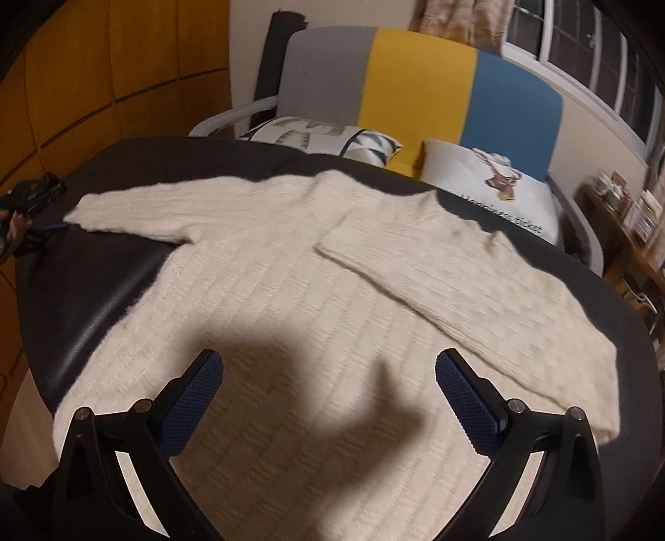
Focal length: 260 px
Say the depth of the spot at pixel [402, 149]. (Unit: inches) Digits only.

32.0

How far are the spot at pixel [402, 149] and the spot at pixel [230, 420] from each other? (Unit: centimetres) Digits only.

93.6

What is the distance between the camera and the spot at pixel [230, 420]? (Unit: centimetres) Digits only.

12.6

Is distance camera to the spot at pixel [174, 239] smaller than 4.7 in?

no

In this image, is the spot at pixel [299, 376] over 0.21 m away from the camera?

no

